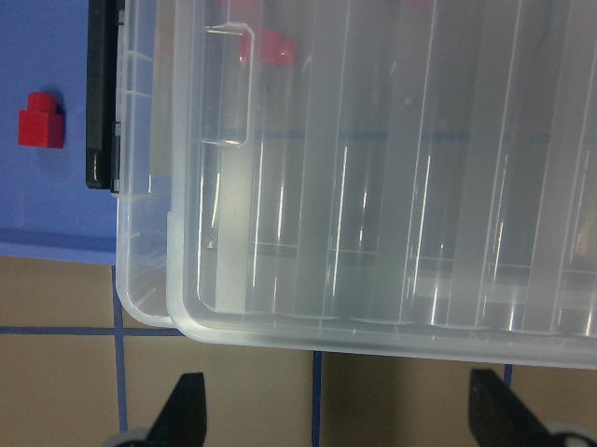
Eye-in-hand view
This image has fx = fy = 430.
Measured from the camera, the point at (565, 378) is 53.3 centimeters away.
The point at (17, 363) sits 52.0 centimeters from the camera.
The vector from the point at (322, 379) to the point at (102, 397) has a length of 27.0 centimeters.
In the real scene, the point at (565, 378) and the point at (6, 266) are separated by 68.4 centimeters, point to point.
